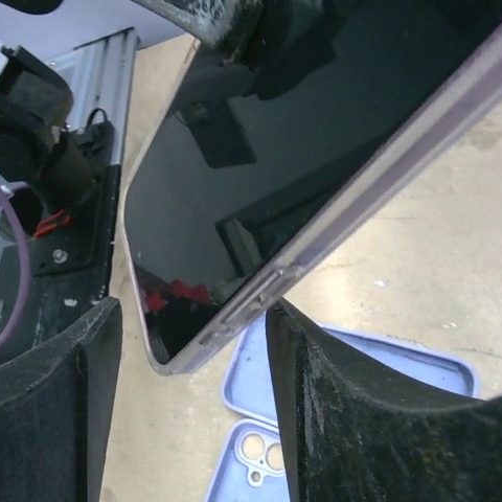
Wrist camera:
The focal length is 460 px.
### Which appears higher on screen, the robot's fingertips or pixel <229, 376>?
The robot's fingertips.

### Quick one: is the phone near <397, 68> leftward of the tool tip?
No.

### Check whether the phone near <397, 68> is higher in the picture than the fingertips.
Yes.

